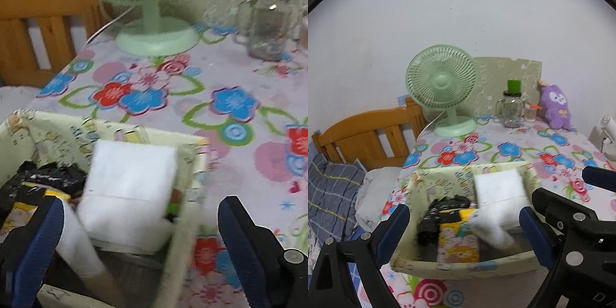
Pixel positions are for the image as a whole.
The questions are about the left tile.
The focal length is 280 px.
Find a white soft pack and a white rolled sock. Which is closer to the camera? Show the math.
White soft pack: at (129, 181), depth ≈ 20.3 cm
White rolled sock: at (81, 249), depth ≈ 18.0 cm
Depths: 18.0 < 20.3
Closer to the camera: white rolled sock
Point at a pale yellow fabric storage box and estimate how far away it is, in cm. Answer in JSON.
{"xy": [165, 277], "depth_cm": 14.6}
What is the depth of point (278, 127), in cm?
35.7
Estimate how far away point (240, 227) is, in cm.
9.2
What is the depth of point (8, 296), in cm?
6.7
